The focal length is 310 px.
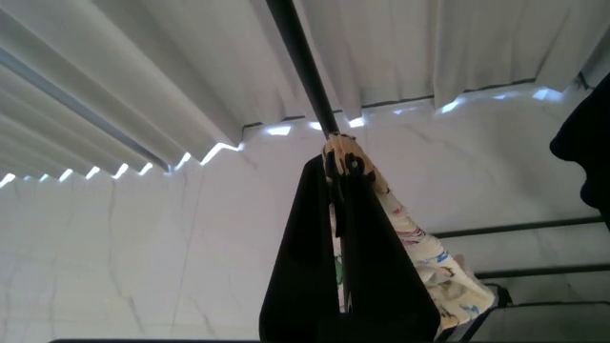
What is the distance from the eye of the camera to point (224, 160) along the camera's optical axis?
150.0cm

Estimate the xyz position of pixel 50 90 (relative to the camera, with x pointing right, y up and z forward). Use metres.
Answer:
(-0.893, 0.294, 1.081)

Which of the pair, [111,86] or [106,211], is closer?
[111,86]

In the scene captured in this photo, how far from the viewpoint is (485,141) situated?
119.0 cm

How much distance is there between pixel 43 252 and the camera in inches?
60.98

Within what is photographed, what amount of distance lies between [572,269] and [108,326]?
1.698 meters

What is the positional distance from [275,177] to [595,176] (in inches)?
40.93

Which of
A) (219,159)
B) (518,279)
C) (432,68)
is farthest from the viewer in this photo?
(219,159)

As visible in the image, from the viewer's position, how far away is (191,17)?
0.962 m

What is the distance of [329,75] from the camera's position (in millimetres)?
1151

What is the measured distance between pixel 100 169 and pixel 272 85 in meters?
1.123

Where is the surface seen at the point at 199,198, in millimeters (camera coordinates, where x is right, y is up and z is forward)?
(-479, -120, 1438)

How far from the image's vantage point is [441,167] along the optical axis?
119.7 cm

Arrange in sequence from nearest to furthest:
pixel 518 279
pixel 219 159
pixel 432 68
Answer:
pixel 518 279, pixel 432 68, pixel 219 159

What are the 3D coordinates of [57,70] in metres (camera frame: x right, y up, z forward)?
(-0.810, 0.338, 1.011)

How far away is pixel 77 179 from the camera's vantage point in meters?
1.712

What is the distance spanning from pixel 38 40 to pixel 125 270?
947 millimetres

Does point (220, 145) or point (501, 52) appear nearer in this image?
point (501, 52)

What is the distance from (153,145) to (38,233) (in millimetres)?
874

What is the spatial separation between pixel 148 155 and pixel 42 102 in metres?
0.442

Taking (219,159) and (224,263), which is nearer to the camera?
(224,263)

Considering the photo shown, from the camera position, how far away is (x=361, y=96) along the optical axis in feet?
4.473

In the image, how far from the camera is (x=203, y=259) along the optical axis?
129.7cm
